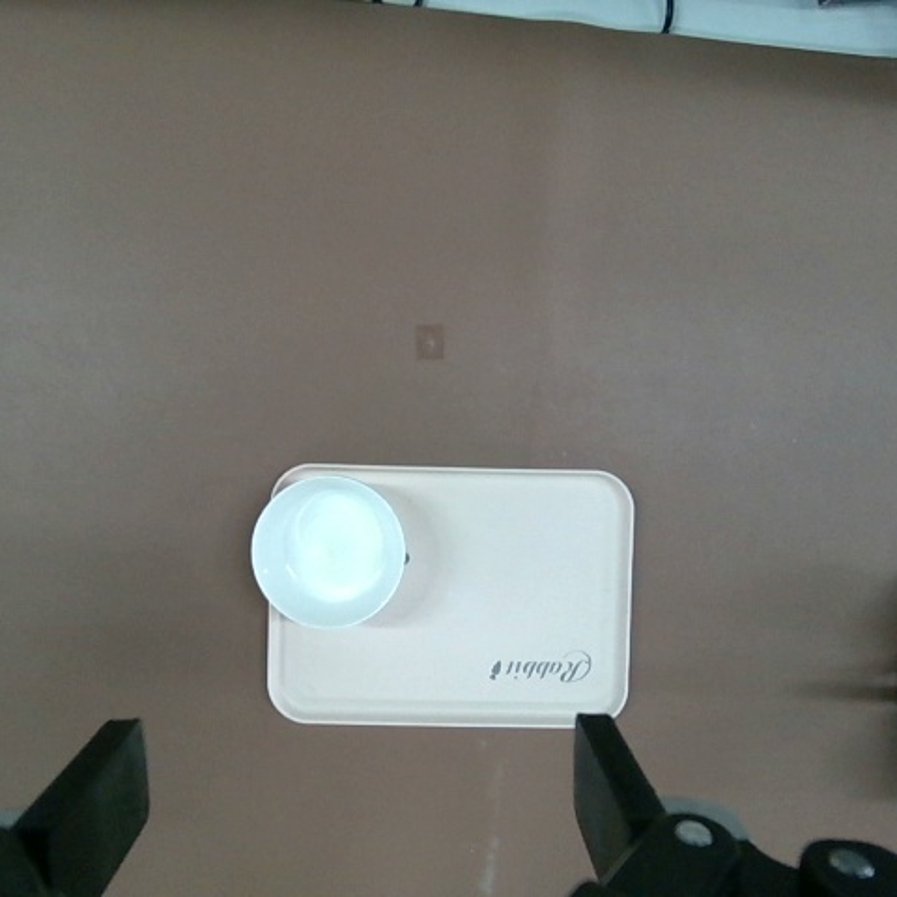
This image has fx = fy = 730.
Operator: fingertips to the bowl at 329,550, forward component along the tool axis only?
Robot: 0.432 metres
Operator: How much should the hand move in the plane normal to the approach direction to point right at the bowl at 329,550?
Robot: 0.056 metres left / 0.053 metres down
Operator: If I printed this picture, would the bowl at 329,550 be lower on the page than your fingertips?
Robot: no
